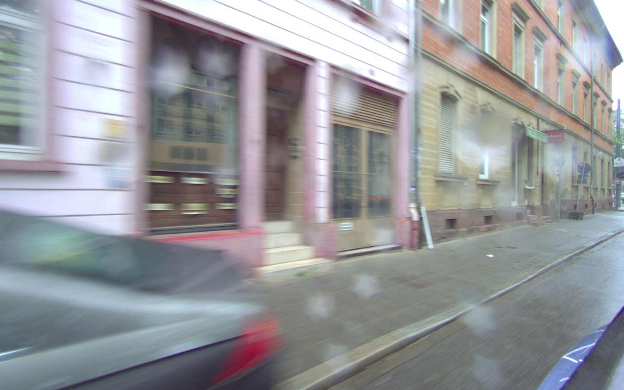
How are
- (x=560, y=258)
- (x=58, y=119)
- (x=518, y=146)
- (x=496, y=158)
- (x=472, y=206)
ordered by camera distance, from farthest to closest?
(x=518, y=146) > (x=496, y=158) > (x=472, y=206) > (x=560, y=258) > (x=58, y=119)

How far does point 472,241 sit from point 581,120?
656 inches

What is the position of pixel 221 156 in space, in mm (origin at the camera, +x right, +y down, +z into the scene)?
(-1288, -521, 4671)

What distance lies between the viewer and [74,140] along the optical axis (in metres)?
3.52

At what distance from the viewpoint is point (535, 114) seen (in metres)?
13.9

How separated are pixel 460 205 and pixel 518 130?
19.8 ft

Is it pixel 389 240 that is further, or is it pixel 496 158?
pixel 496 158

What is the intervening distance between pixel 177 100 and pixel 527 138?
1403cm

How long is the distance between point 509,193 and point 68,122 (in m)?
12.9

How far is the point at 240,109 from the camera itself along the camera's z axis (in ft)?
16.4

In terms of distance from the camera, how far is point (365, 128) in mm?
6950

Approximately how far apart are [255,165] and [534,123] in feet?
42.4

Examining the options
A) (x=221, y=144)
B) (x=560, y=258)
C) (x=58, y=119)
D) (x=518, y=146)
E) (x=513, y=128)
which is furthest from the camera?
(x=518, y=146)

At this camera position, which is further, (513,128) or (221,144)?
(513,128)

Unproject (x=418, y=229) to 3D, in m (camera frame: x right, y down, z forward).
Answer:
(2.44, 0.77, 7.65)

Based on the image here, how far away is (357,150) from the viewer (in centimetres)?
671

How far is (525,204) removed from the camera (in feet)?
43.5

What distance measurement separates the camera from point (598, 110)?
23435 millimetres

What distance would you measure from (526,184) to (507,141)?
2551 millimetres

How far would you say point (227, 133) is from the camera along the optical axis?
5.42m

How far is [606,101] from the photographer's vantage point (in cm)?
2485

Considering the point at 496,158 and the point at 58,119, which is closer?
the point at 58,119

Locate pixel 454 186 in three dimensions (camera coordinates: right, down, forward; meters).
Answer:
(3.95, -0.22, 9.31)
